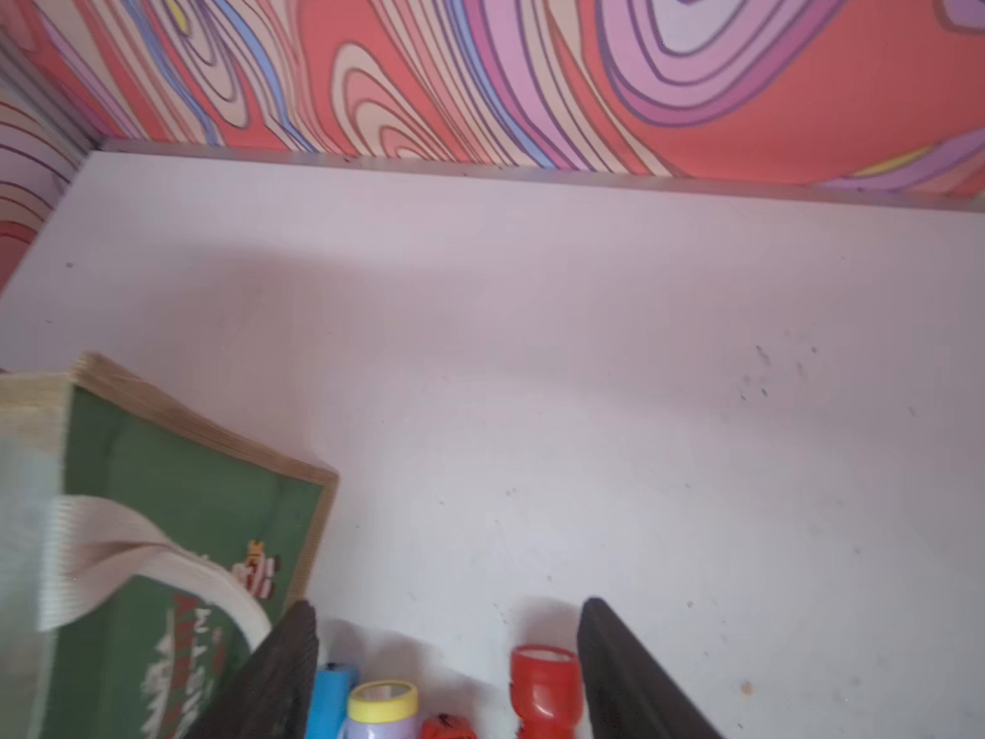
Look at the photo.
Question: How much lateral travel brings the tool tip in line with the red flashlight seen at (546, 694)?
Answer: Best guess: 59 mm to the right.

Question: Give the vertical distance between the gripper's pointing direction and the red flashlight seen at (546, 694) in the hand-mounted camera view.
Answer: Go 187 mm down.

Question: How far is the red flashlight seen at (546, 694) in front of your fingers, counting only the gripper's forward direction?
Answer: Something like 91 mm.

